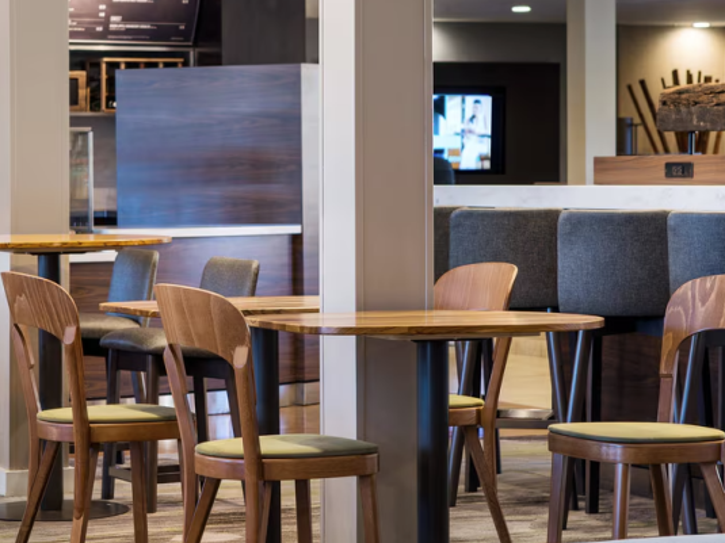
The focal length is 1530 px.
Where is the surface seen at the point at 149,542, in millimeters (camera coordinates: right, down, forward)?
(-654, 833, 4699)

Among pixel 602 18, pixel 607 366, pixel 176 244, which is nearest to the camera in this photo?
pixel 607 366

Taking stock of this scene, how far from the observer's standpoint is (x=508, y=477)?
233 inches

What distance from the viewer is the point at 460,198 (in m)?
7.77

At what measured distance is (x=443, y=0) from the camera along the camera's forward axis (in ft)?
52.3

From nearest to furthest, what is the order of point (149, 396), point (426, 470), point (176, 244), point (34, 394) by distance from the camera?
point (426, 470) < point (34, 394) < point (149, 396) < point (176, 244)

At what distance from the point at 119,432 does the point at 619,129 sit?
47.5ft

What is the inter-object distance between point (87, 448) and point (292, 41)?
6240mm

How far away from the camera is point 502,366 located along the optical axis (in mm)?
4286

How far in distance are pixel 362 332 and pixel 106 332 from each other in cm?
243

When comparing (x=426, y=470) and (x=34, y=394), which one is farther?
(x=34, y=394)

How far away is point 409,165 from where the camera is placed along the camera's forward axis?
3.90 metres

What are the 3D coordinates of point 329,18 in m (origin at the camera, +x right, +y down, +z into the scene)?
(-0.08, -0.65, 3.90)

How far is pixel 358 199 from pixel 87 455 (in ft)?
3.15

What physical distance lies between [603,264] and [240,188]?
311cm

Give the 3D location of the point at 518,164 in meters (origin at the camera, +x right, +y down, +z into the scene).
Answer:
(1.85, -1.27, 18.22)

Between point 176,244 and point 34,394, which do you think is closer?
point 34,394

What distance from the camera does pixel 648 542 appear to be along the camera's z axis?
2584 millimetres

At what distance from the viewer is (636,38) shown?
17.8 m

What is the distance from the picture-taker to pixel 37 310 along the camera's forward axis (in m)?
4.02

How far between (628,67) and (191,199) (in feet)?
35.0

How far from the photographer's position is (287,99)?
25.3ft

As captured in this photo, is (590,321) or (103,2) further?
(103,2)
